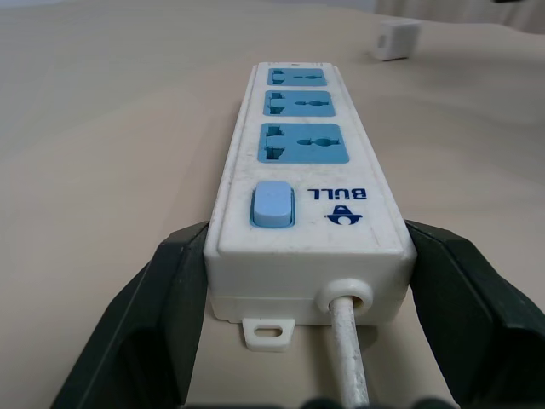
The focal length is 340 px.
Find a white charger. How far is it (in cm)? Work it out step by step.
Pixel: (398, 40)
Endpoints: (396, 20), (396, 59)
Span in pixels = 59 - 20 = 39 px
True span ≈ 3.9 cm
Depth = focal length * true span / span in pixels = 340 * 3.9 / 39 = 34.0 cm
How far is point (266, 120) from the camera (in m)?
0.150
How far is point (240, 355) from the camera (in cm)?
10.2
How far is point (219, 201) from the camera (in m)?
0.105
